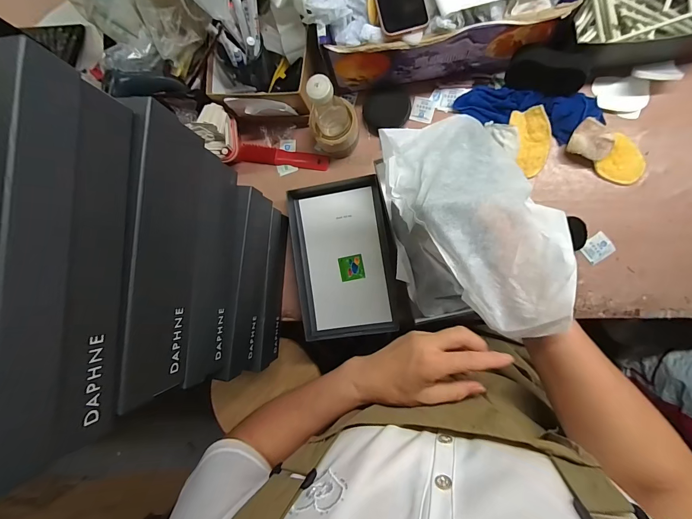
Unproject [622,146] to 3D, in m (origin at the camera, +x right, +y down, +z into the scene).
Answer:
(0.488, -0.200, 0.570)

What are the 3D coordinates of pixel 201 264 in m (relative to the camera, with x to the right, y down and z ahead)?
(-0.181, 0.007, 0.404)

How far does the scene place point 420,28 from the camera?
20.11 inches

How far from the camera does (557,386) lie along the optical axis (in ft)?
1.094

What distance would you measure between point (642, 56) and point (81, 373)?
2.932 ft

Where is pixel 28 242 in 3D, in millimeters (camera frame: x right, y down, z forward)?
(-214, -12, 217)

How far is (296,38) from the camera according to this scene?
0.623 meters

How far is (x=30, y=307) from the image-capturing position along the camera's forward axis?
222 millimetres

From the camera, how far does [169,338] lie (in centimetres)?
35.7

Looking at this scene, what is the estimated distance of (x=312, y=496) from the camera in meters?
0.239

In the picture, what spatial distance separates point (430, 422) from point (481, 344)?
3.78 inches

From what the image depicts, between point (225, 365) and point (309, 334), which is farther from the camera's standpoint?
point (309, 334)

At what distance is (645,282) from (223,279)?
0.715 m

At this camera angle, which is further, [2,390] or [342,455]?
[342,455]

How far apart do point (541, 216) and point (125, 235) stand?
39.9 cm

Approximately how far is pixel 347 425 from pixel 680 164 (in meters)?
0.730

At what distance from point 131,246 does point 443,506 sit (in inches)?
13.09

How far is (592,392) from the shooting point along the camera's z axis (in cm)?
30.9

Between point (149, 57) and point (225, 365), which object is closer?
point (225, 365)

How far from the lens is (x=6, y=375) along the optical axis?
0.683 feet

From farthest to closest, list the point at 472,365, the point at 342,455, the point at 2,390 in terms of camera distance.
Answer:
the point at 472,365
the point at 342,455
the point at 2,390

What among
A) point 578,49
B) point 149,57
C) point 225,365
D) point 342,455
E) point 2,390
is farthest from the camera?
point 149,57

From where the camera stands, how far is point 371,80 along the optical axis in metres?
0.623
